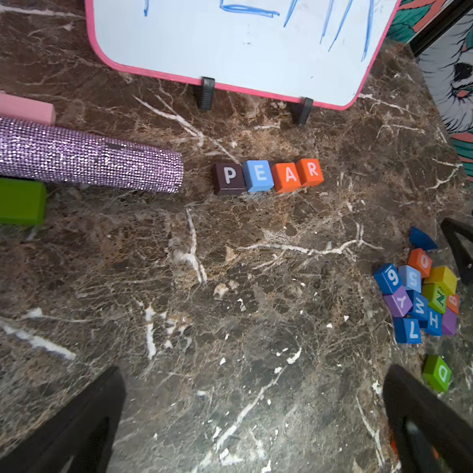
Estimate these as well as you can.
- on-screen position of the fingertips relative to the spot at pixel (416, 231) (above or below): Below.
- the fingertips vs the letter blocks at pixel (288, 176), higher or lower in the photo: Lower.
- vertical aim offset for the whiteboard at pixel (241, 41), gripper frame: Up by 12.8 centimeters.
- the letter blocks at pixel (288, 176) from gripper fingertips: 25.3 centimeters.
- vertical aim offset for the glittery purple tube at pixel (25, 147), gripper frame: Up by 5.3 centimeters.
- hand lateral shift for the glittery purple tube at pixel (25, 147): Left by 15.9 centimeters.
